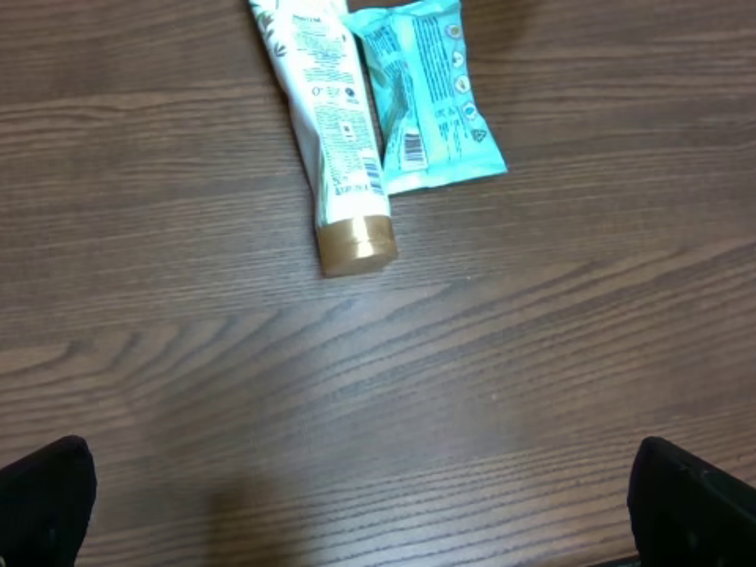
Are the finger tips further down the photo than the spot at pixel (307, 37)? Yes.
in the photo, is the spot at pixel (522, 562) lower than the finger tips Yes.
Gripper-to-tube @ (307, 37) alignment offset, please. The gripper is lined up with the tube @ (307, 37) once it moves 30 mm to the left and 71 mm up.
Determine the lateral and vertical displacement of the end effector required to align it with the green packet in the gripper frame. Lining the jaws up with the green packet requires a translation of 60 mm to the right and 2 mm up.
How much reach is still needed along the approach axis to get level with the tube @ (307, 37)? The along-axis distance from the fingertips to the tube @ (307, 37) works out to 296 mm.
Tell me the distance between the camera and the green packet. The green packet has a depth from the camera of 339 mm.
